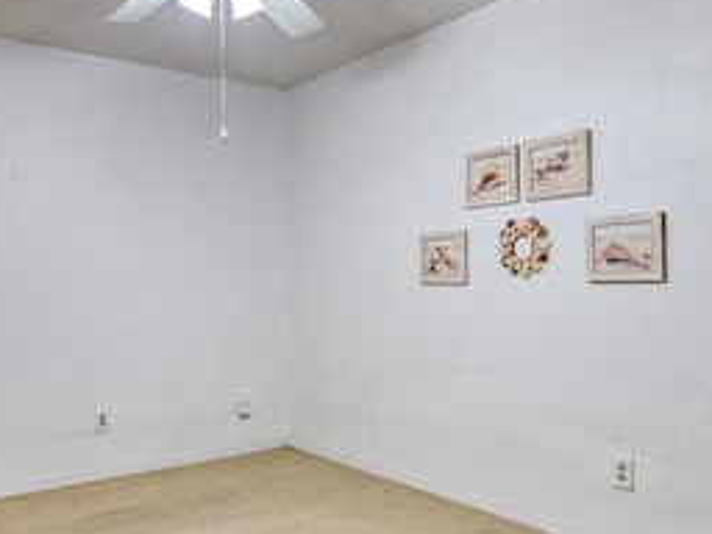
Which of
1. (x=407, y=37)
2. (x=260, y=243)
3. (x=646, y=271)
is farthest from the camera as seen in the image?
(x=260, y=243)

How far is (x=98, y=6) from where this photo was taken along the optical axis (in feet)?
10.4

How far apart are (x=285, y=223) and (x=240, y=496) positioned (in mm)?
1784

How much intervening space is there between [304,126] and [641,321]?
2.45 meters

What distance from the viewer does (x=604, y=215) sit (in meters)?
2.97

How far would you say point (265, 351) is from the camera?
14.9 feet

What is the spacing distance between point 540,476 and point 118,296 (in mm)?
2345

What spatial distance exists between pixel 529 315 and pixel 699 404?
0.78 m

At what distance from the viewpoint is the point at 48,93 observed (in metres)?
3.69

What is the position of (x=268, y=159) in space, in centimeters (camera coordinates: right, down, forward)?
(-57, -67, 458)

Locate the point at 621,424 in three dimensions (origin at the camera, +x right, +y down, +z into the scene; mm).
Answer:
(1001, 607, 2890)

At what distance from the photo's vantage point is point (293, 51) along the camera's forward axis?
3890 mm

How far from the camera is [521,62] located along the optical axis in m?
3.27

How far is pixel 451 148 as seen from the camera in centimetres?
360

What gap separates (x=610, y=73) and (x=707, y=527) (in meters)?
1.70

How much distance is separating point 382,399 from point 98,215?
1.84 metres

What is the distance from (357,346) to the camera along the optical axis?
13.6 ft

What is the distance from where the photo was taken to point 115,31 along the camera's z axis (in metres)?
3.48

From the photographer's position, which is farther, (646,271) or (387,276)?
(387,276)

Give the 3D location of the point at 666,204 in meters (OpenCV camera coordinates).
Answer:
(1.11, -0.22, 2.78)

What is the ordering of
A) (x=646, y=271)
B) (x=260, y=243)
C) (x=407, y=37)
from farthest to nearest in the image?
1. (x=260, y=243)
2. (x=407, y=37)
3. (x=646, y=271)

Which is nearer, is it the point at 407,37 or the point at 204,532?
the point at 204,532
